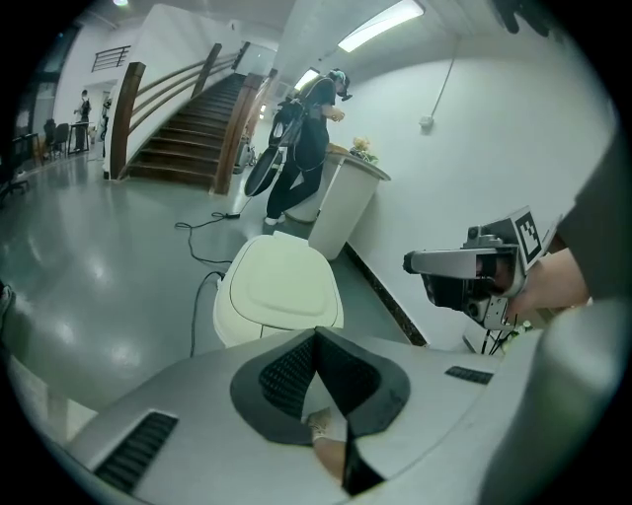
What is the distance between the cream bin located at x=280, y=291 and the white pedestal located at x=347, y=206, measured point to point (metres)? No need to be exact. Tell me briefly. Around 0.90 m, point to point.
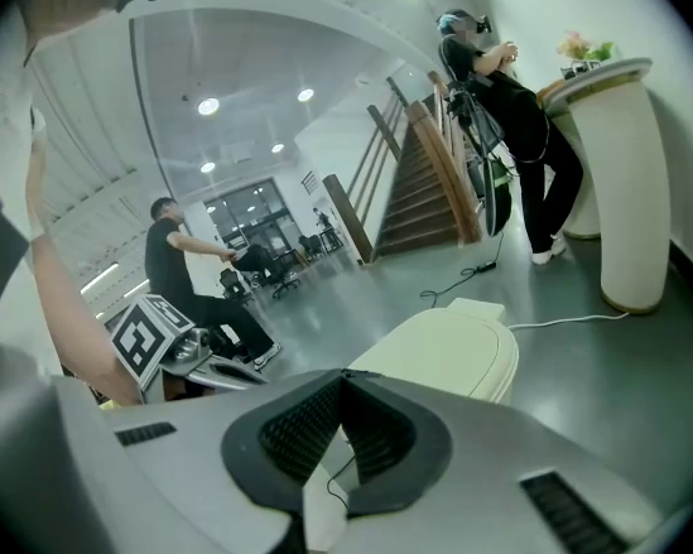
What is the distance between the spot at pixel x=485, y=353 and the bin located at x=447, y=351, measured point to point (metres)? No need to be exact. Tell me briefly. Around 0.05 m, point to point.
